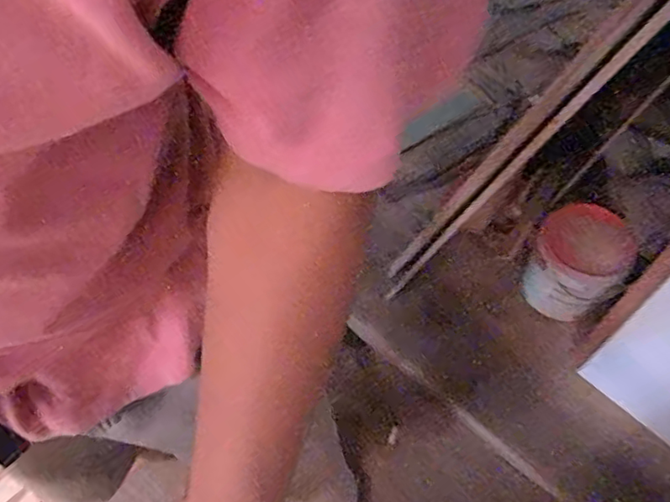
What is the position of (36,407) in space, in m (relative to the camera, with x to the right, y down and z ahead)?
(-0.220, 0.116, 0.432)

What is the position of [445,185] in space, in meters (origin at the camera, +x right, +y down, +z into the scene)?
(0.170, -0.101, 0.875)

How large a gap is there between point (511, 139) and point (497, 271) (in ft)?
1.915

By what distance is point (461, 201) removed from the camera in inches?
34.14

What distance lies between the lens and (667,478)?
3.442 ft

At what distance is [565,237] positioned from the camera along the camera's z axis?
48.13 inches

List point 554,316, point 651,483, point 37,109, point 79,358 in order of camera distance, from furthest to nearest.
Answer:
point 554,316
point 651,483
point 79,358
point 37,109

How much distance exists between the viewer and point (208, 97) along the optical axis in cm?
23.9

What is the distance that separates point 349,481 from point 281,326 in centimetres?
36.8

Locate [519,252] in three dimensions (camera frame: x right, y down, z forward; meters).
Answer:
(0.419, 0.003, 1.296)

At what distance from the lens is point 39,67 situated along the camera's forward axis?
7.16 inches

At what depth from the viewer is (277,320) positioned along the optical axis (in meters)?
1.032

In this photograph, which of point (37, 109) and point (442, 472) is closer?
point (37, 109)

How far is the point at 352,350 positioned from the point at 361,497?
0.300 m

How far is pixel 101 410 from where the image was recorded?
0.464 m

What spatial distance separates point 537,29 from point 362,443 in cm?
86.4

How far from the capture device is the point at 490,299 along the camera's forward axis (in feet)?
4.234

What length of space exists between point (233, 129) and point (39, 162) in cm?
8.0

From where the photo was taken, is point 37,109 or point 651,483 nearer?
point 37,109

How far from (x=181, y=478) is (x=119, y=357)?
792 millimetres

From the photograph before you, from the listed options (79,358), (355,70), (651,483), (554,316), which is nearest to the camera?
(355,70)

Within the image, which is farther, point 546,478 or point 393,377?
point 393,377

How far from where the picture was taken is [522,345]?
1242mm
